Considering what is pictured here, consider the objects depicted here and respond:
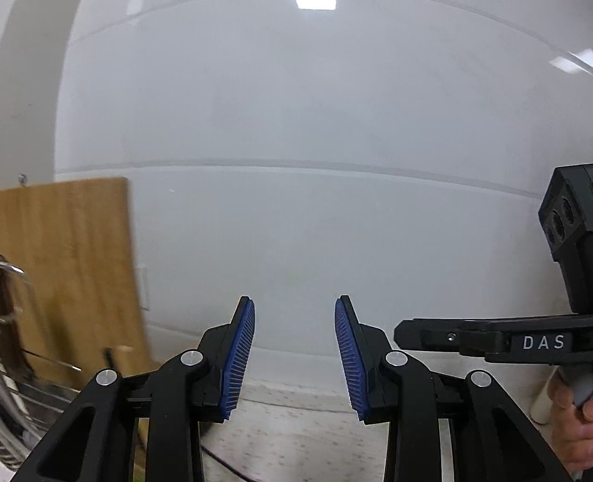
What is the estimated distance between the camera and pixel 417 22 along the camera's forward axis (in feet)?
1.013

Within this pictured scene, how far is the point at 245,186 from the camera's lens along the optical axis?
407mm

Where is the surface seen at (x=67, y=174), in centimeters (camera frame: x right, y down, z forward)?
(-47.9, -13.9, 44.7)

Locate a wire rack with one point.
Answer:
[32, 394]

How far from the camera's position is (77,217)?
18.1 cm

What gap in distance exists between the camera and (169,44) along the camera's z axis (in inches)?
14.22

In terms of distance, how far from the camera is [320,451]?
379 mm

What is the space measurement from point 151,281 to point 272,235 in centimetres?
24.6

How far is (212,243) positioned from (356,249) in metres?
0.219

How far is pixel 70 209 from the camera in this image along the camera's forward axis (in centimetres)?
17.9

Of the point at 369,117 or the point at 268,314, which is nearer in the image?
the point at 369,117

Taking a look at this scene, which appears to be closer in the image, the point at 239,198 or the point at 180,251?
the point at 239,198

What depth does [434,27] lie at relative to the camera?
12.08 inches

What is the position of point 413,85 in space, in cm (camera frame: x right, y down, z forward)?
(16.7, -21.9, 33.9)

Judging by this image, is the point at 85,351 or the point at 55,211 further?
the point at 85,351

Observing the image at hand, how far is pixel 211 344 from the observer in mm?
90

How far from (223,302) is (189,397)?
410mm

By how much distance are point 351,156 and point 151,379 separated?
14.38 inches
